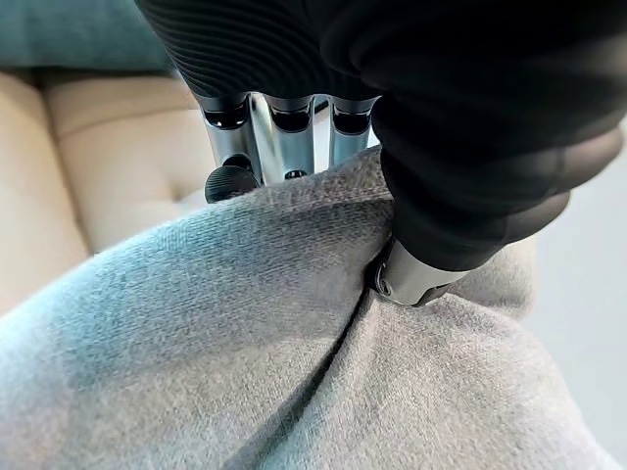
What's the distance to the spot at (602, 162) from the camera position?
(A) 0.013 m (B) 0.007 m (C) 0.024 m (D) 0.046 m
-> D
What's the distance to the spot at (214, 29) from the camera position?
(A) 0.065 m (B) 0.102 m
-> A
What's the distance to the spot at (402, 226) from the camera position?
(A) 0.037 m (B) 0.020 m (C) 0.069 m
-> C
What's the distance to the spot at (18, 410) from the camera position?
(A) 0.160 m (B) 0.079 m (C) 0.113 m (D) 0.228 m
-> B
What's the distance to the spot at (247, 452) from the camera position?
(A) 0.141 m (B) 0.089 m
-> B
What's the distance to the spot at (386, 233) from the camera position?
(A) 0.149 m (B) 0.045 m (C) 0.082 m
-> C
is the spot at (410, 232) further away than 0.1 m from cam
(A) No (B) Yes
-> A
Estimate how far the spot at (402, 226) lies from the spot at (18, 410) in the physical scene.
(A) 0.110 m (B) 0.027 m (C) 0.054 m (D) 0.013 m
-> A
